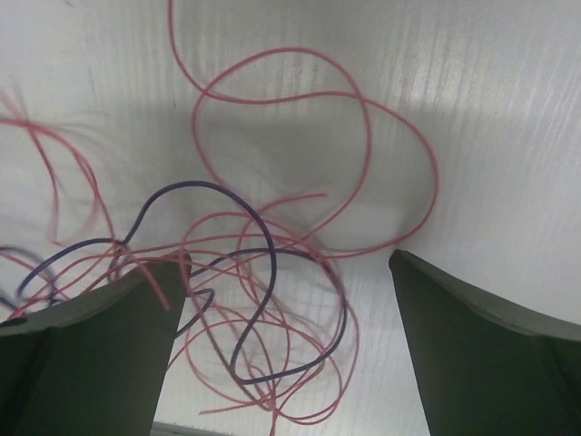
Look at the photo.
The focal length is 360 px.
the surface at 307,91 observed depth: 13.8 cm
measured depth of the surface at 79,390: 7.3 cm
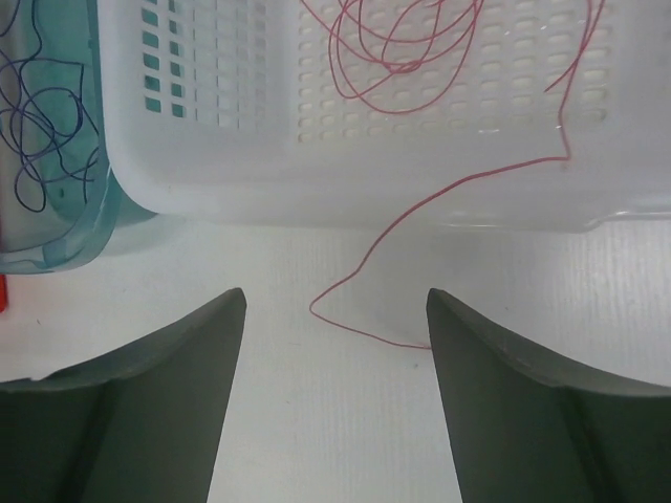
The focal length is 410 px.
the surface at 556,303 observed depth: 21.7 cm
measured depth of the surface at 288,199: 16.3 cm
